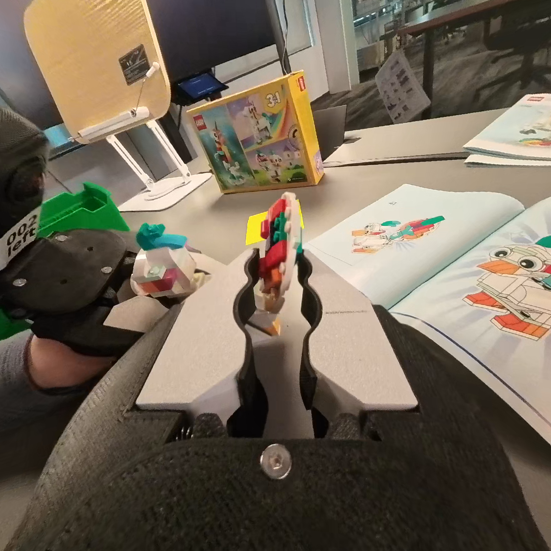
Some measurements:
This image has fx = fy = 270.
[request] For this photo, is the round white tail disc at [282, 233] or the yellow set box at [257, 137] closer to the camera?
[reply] the round white tail disc
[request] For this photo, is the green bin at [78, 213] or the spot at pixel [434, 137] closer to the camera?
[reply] the green bin at [78, 213]
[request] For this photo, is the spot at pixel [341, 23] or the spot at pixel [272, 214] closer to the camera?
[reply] the spot at pixel [272, 214]
